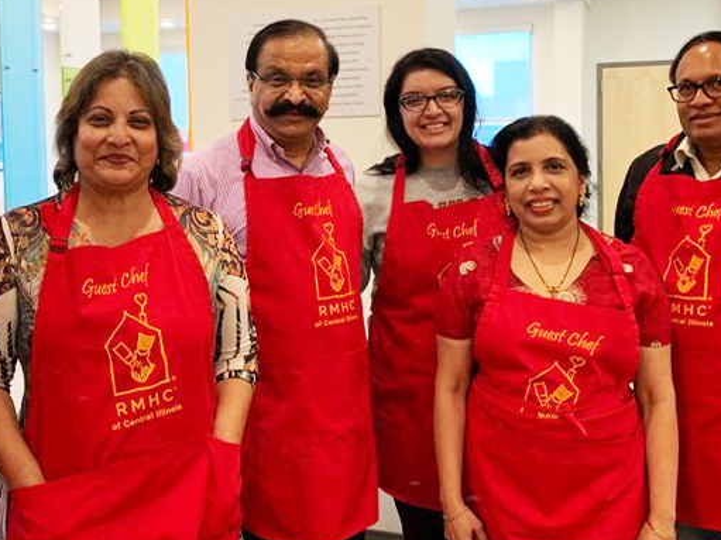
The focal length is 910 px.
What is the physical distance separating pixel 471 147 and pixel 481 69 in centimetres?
788

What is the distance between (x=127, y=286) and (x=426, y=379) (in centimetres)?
79

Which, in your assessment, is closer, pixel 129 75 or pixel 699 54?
pixel 129 75

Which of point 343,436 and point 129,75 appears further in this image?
point 343,436

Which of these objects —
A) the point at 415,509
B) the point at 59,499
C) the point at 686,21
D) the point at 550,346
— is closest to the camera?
the point at 59,499

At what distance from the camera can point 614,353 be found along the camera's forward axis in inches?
65.5

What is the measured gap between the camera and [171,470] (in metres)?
1.45

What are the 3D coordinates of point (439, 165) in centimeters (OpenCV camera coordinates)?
(17, -23, 204)

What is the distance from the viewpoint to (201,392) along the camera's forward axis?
1.51 m

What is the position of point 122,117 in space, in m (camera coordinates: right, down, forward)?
(-0.38, -0.24, 1.42)

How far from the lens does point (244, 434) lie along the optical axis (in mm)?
1813

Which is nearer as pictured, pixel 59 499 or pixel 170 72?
pixel 59 499

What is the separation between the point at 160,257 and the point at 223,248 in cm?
15

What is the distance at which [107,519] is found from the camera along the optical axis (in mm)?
1378

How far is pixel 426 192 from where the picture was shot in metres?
2.02

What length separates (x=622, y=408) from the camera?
1688 millimetres

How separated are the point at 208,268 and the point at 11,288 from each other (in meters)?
0.33

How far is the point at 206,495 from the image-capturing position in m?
1.47

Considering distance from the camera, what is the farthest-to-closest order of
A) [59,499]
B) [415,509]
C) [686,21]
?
1. [686,21]
2. [415,509]
3. [59,499]

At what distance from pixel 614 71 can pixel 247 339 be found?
26.6ft

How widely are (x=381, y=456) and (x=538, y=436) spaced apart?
0.50 meters

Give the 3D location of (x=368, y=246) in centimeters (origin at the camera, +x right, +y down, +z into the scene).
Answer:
(2, -5, 207)

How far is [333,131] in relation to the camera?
274 centimetres
